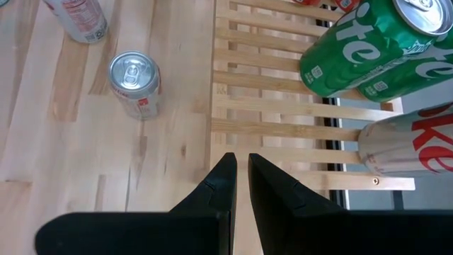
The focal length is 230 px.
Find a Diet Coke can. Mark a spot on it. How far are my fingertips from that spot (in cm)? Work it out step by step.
Where the fingertips would meet: at (247, 164), depth ~ 10.9 cm
Diet Coke can: at (406, 141), depth ~ 20.7 cm
Ahead = object depth - fingertip depth = 20.7 - 10.9 = 9.8 cm
Right of the fingertips ~ 15.5 cm
Down from the fingertips ~ -0.4 cm
Straight-line distance = sqrt(ahead**2 + right**2 + down**2) = sqrt(9.8**2 + 15.5**2 + (-0.4)**2) = 18.3 cm
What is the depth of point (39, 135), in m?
0.346
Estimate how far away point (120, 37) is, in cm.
40.6
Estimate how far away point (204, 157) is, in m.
0.394
